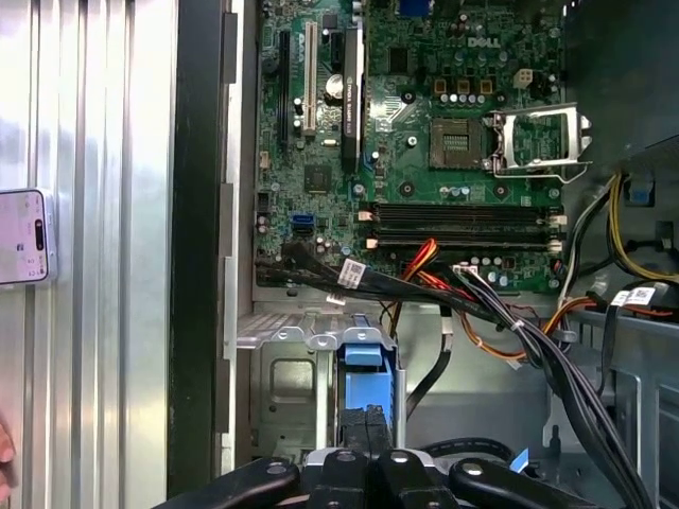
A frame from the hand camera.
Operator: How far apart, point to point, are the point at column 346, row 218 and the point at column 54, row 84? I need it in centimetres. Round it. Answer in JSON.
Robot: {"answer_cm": 27}
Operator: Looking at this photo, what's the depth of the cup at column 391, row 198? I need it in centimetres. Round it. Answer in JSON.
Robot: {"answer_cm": null}
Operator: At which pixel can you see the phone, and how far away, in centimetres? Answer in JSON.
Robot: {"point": [21, 237], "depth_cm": 34}
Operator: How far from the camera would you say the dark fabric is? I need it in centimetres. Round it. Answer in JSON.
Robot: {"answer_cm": null}
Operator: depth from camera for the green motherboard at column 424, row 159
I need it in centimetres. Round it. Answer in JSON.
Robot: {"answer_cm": 34}
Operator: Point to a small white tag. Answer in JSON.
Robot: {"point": [352, 274]}
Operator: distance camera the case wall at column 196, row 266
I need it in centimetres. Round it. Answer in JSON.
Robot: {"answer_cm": 18}
